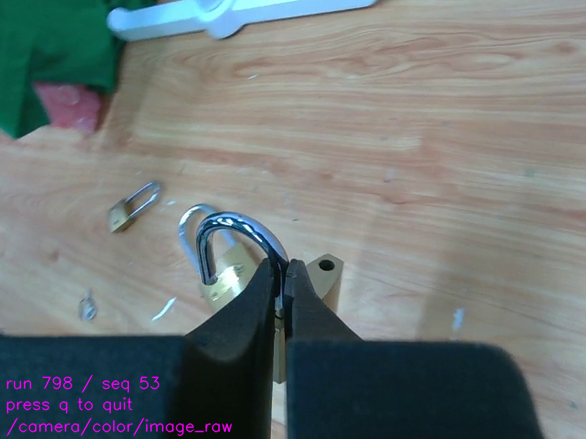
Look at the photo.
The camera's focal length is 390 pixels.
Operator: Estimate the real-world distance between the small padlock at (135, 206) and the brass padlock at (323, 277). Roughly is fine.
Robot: 327 millimeters
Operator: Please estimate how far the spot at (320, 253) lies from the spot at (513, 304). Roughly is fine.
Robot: 135 millimeters
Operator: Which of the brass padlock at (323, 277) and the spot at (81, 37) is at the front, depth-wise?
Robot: the brass padlock at (323, 277)
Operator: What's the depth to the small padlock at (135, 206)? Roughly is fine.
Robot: 433 millimeters
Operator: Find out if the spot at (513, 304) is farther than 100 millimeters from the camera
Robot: yes
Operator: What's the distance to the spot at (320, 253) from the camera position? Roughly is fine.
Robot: 307 millimeters
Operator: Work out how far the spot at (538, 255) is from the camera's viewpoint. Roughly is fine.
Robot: 234 millimeters
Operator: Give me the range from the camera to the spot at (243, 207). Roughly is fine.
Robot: 358 millimeters
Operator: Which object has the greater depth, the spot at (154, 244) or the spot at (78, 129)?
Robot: the spot at (78, 129)
